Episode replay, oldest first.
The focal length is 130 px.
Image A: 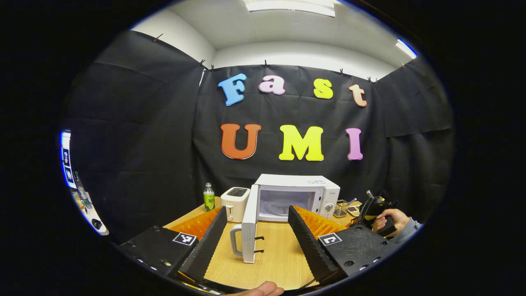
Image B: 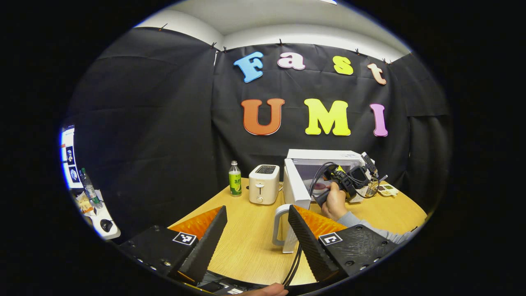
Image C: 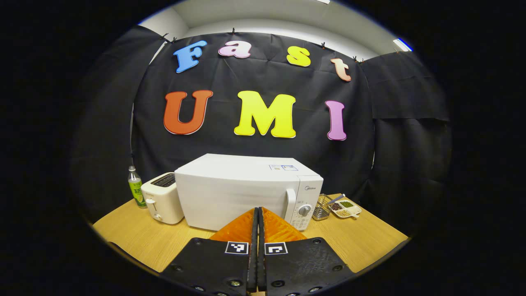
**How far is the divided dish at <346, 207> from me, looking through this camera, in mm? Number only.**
478

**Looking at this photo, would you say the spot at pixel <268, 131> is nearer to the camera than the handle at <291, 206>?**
No.

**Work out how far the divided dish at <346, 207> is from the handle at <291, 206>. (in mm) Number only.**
416

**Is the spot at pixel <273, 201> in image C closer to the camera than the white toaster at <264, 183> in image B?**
Yes.

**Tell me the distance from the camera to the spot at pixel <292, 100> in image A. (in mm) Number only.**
982

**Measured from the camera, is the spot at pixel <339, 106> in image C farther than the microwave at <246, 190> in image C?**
Yes.

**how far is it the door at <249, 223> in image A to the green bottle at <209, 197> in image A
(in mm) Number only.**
443

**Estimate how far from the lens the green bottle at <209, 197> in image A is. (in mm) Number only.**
603

